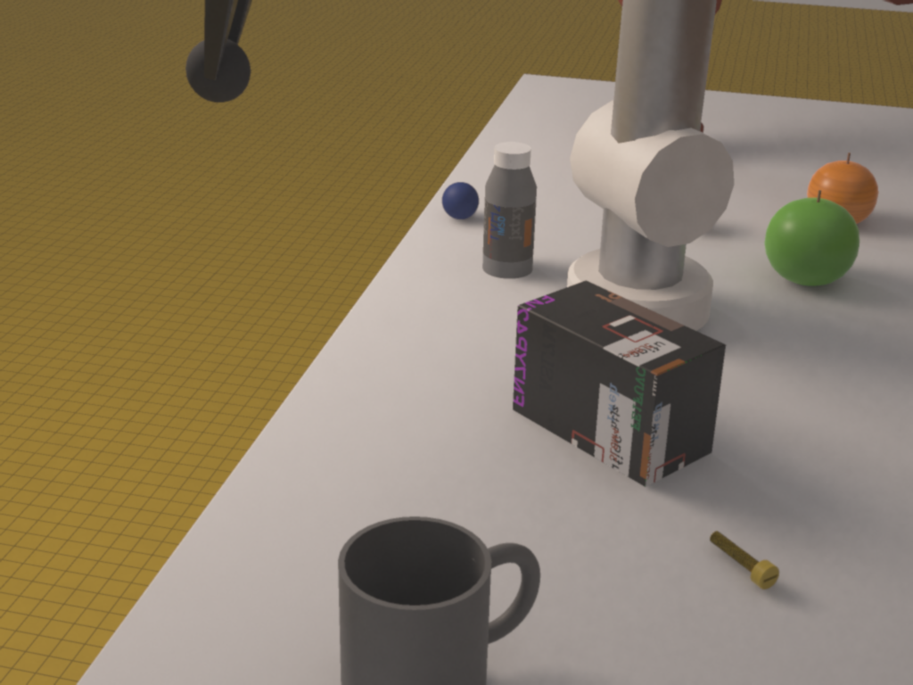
> Is the box at 617,380 more remote from the camera than the mug at 423,578?
Yes
> Distance from the mug at 423,578 to the bolt at 758,570?
Around 7.7 inches, point to point.
> How far into the scene is the spot at 246,152, counting from the camera?
135.8 inches.
> I'm wondering how far the spot at 274,135 is from the bottle at 509,213.
Roughly 102.7 inches in a straight line.
> Depth reading at the bottle at 509,213?
About 42.2 inches.
> Which has more distance from the camera: the bolt at 758,570 or the spot at 274,135?
Looks like the spot at 274,135.
